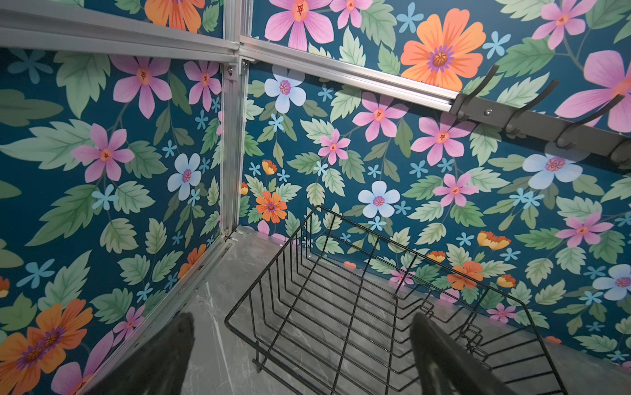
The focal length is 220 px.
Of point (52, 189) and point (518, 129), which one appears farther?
point (518, 129)

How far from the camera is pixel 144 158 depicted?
0.325m

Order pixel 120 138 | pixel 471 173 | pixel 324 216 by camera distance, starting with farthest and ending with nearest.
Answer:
pixel 324 216 → pixel 471 173 → pixel 120 138

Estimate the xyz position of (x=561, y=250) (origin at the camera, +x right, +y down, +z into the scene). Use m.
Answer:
(0.524, 0.095, 0.444)

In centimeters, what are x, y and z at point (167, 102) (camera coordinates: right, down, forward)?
(-20.6, -13.9, 33.5)

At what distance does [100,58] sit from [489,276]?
76.9 cm

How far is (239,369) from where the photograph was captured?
34.2cm

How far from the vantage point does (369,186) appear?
0.490 meters

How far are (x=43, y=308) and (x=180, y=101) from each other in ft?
0.998

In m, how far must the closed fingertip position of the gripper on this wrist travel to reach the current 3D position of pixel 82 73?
0.315

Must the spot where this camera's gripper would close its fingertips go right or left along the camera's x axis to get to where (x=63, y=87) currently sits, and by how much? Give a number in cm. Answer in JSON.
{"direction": "left", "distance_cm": 23.4}

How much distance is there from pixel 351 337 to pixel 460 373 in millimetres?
409

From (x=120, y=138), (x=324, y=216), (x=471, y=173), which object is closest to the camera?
(x=120, y=138)

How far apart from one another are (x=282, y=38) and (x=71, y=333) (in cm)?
53.4

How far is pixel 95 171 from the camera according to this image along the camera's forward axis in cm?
26.5

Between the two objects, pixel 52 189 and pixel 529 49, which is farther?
pixel 529 49

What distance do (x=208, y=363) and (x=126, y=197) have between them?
263 mm

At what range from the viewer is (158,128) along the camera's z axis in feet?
1.097

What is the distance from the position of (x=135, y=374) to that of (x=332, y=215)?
496 millimetres

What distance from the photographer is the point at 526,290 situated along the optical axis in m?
0.499

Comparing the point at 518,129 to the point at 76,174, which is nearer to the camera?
the point at 76,174

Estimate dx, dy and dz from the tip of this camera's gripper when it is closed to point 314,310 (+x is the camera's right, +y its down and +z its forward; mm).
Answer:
(23, 159, 354)

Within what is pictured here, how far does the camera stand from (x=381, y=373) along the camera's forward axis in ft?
1.247

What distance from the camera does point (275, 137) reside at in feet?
1.627

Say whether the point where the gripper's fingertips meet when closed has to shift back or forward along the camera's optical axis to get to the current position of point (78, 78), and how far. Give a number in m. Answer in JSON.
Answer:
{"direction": "forward", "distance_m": 0.131}

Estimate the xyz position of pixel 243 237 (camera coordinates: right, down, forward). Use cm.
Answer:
(-15.4, 9.1, 57.2)

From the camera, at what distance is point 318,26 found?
0.384 metres
